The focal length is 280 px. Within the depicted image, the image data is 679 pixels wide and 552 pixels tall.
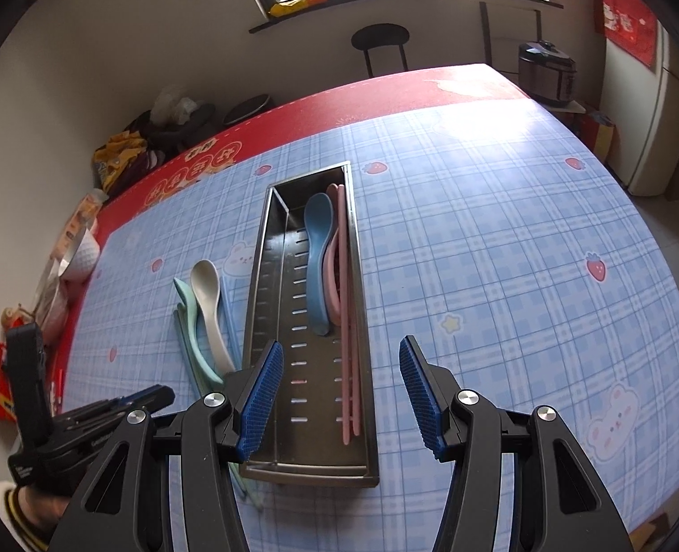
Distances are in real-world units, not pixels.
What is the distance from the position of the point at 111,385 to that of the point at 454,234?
18.80 inches

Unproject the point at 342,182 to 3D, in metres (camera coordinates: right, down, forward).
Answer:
(0.003, -0.099, 0.283)

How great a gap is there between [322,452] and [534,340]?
0.182 m

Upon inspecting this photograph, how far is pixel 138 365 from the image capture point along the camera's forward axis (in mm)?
274

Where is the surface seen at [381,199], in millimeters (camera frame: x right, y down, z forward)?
(45, -82, 285)

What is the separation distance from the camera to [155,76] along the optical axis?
83.5 cm

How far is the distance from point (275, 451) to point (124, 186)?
3.333 ft

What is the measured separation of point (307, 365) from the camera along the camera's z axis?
0.216 m

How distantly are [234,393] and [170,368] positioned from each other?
241mm

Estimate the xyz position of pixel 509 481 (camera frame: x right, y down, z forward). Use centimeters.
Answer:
(11.8, 14.1, 12.3)

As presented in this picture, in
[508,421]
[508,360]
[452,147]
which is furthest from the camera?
[452,147]

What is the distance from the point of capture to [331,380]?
0.204 metres

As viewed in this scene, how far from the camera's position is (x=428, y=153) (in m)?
0.304

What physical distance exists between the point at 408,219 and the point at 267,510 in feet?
0.965

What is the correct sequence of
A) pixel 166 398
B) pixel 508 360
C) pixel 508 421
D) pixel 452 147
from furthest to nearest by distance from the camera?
pixel 452 147, pixel 166 398, pixel 508 360, pixel 508 421

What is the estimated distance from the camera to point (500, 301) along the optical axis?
19.3 centimetres

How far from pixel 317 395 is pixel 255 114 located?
111.2cm

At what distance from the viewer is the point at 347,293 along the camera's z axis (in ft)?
0.708

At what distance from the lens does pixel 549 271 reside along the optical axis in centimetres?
18.9

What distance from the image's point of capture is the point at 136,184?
63.2 centimetres

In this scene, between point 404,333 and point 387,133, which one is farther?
point 387,133

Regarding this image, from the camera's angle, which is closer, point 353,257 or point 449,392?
point 449,392

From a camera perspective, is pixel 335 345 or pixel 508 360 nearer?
pixel 508 360
